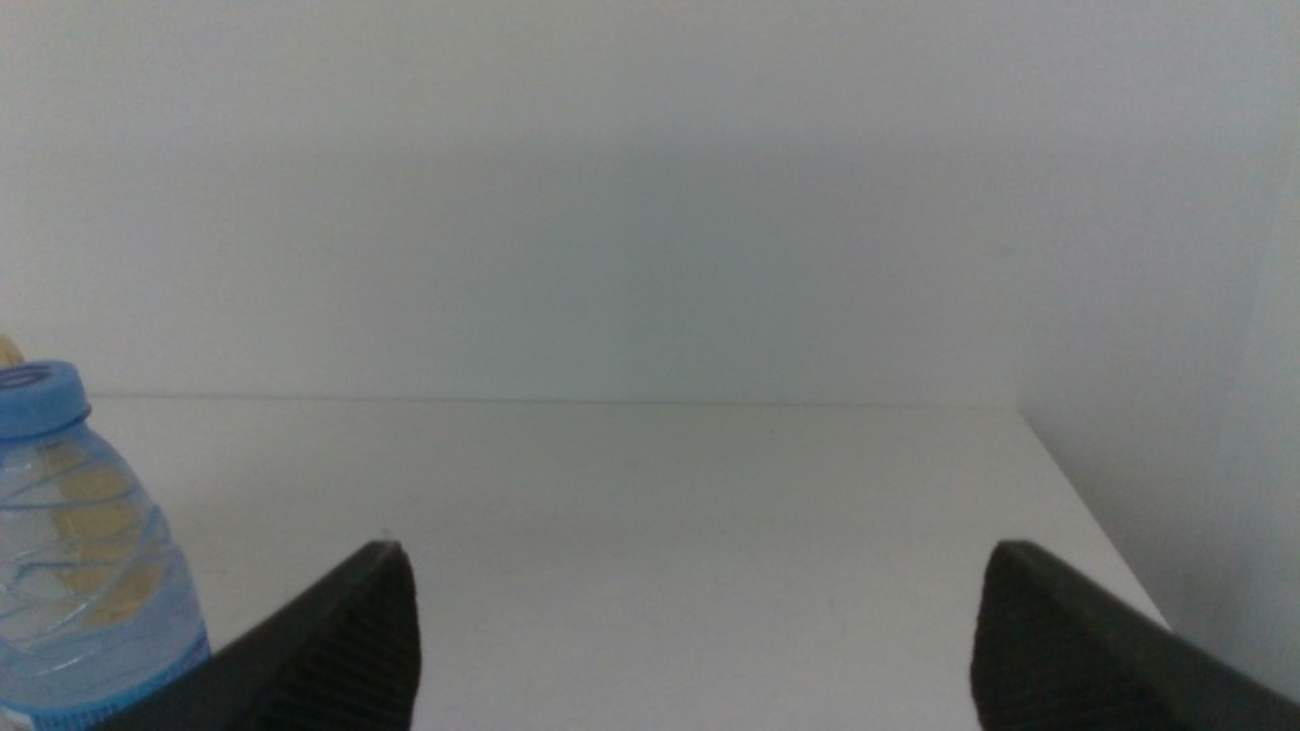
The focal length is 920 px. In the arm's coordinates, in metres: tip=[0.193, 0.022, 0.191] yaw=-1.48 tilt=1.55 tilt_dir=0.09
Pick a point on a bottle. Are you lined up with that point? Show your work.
Bottle: pixel (102, 620)
Where the gripper would land, going straight down: below the picture
Error right in the picture ≈ -0.168 m
Error up in the picture ≈ 0.129 m
Picture right, in the arm's axes = (cos(yaw), sin(yaw)) = (cos(-1.48), sin(-1.48)) = (0.091, -0.996)
Picture up, in the arm's axes = (-sin(yaw), cos(yaw)) = (0.996, 0.091)
Move = error right * picture right + error up * picture up = -0.168 * (0.091, -0.996) + 0.129 * (0.996, 0.091) = (0.113, 0.179) m
Goal = tip + move = (0.193, 0.022) + (0.113, 0.179) = (0.306, 0.201) m
Distance to move = sqrt(0.113^2 + 0.179^2) = 0.212 m
Lined up (within 0.02 m)? 0.212 >= 0.02, so no
